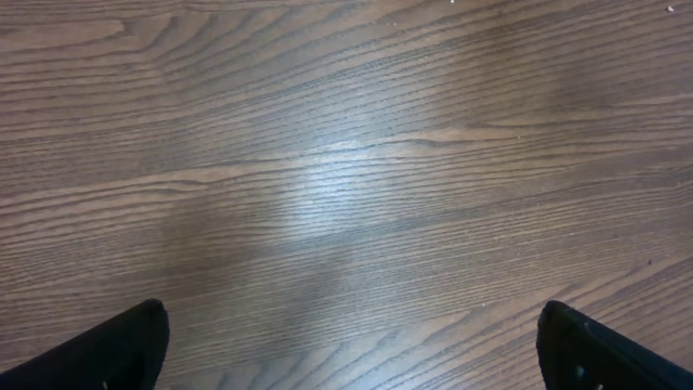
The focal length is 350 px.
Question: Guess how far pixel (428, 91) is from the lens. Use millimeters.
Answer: 312 mm

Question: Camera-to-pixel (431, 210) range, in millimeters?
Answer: 309 mm

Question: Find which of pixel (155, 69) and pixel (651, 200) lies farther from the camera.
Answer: pixel (651, 200)

